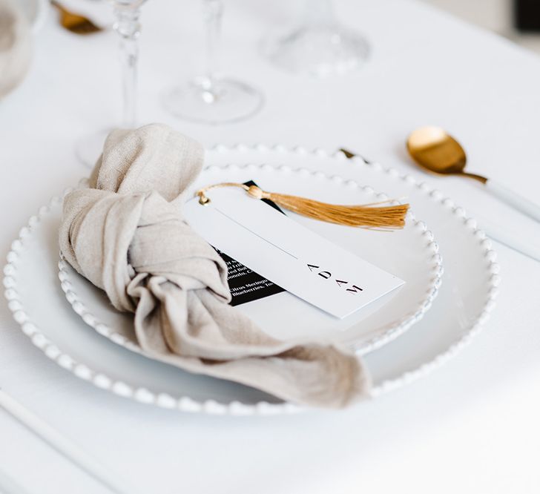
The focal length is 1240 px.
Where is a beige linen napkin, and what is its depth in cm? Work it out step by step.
Position in the image: (185, 275)
Edges: (91, 177), (327, 406)
Span in pixels = √((327 - 91)² + (406 - 177)²) = 329 px
Real span ≈ 17.2 cm
Depth = focal length · real span / span in pixels = 1240 · 17.2 / 329 = 64.8 cm
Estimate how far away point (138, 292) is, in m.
0.641
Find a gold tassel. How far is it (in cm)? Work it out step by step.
Position in the image: (324, 208)
Edges: (199, 189), (404, 220)
Span in pixels = √((404 - 199)² + (220 - 189)²) = 207 px
Real span ≈ 12.5 cm
Depth = focal length · real span / span in pixels = 1240 · 12.5 / 207 = 74.9 cm
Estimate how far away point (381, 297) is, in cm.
68.6
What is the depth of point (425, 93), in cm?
96.6
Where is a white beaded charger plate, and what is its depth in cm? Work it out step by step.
Position in the image: (237, 398)
Edges: (22, 328), (497, 272)
Span in pixels = √((497 - 22)² + (328 - 272)²) = 478 px
Real span ≈ 25.6 cm
Depth = focal length · real span / span in pixels = 1240 · 25.6 / 478 = 66.4 cm
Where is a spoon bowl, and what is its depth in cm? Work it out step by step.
Position in the image: (438, 152)
Edges: (410, 134), (486, 181)
Span in pixels = √((486 - 410)² + (181 - 134)²) = 89 px
Real span ≈ 6.2 cm
Depth = focal length · real span / span in pixels = 1240 · 6.2 / 89 = 86.4 cm
